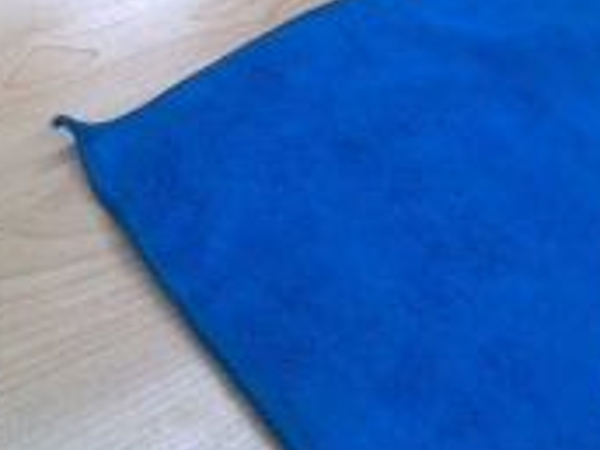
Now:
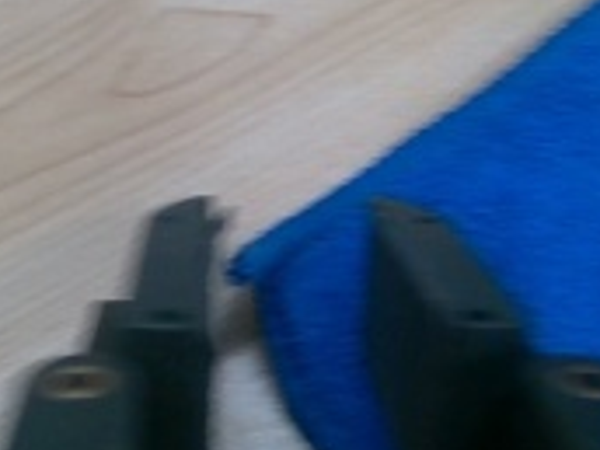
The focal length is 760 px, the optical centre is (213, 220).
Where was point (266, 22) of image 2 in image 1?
[95, 54]
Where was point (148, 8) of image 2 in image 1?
[29, 44]
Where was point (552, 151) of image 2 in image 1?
[240, 119]
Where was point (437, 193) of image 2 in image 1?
[178, 136]
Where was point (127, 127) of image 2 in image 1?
[13, 100]
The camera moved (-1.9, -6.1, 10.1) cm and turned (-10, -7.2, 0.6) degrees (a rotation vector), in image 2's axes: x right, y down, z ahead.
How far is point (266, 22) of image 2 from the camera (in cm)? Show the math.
In image 1: (95, 54)
Lens distortion: small
With the camera's turn undone = (95, 54) rotated by (10, 7.2, -0.6) degrees = (185, -88)
Disparity in y = -88 - 22 = -110 px
Pixels from centre = -88 - 220 = -308 px
Depth = (focal length * move down - pixels from centre * move ahead) / disparity = (760 * (-6.1) - (-308) * 10.1) / (-110) = (-4636 - (-3110.8)) / (-110) = -1525.2 / (-110) = 13.9 cm
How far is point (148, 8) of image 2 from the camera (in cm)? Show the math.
In image 1: (29, 44)
Lens distortion: small
With the camera's turn undone = (29, 44) rotated by (10, 7.2, -0.6) degrees = (118, -96)
Disparity in y = -96 - 8 = -104 px
Pixels from centre = -96 - 220 = -316 px
Depth = (focal length * move down - pixels from centre * move ahead) / disparity = (760 * (-6.1) - (-316) * 10.1) / (-104) = (-4636 - (-3191.6)) / (-104) = -1444.4 / (-104) = 13.9 cm
